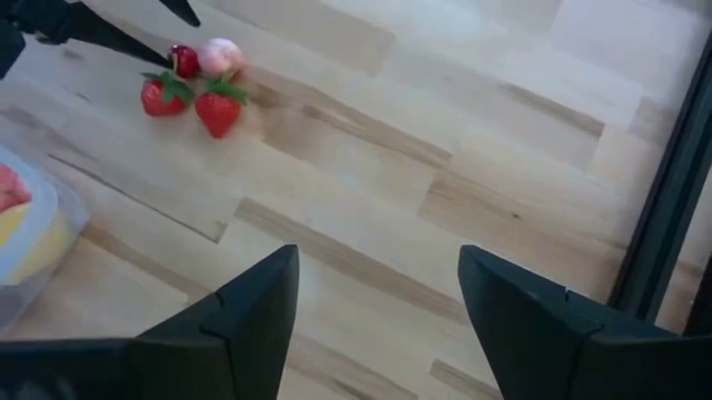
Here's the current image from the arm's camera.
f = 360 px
Input: Dragging the red cherry located at (x=181, y=55) to the right in the image: away from the centre or toward the centre?
Output: toward the centre
Input: If the gripper moved a little to the left in this view, would it get closer to the strawberry located at (x=167, y=93)?
Output: yes
